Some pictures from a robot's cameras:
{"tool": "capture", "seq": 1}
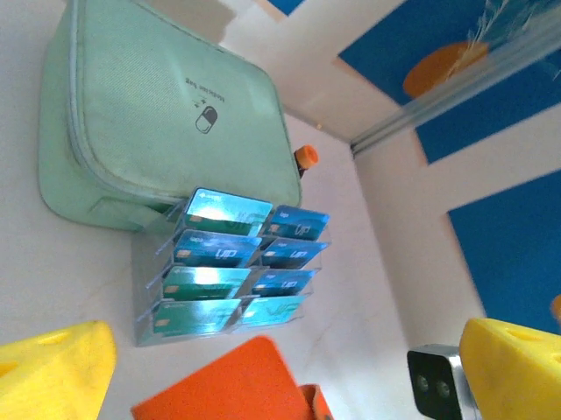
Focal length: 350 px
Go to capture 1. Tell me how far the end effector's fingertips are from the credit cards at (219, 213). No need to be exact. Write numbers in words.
two hundred nineteen millimetres
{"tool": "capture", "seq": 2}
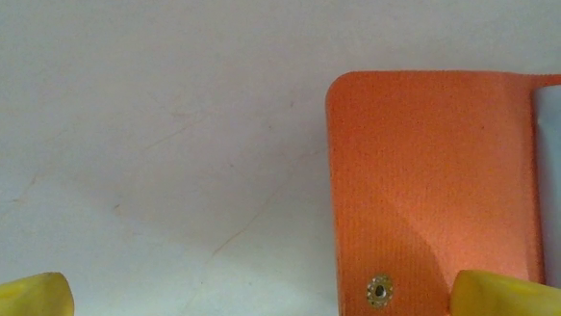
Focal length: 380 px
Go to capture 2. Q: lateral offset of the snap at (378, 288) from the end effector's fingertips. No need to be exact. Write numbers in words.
right by twenty-eight millimetres
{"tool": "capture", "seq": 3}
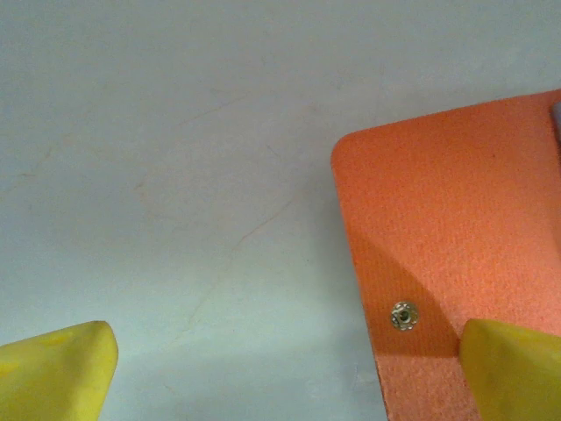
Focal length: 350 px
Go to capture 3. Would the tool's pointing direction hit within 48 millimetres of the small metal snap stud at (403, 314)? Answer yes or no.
yes
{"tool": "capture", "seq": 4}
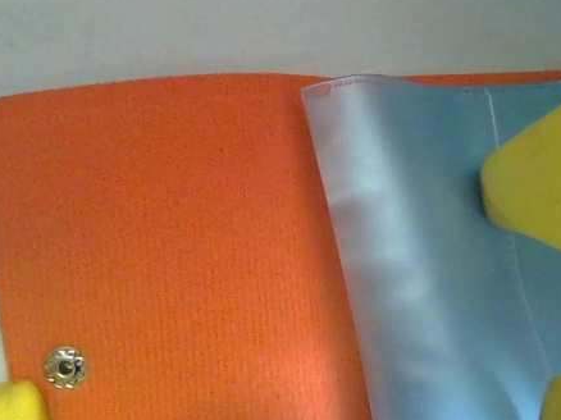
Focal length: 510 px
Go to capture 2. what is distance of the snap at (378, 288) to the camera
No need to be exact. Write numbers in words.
ninety millimetres
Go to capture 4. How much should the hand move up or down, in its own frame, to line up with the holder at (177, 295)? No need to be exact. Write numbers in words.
up by fourteen millimetres
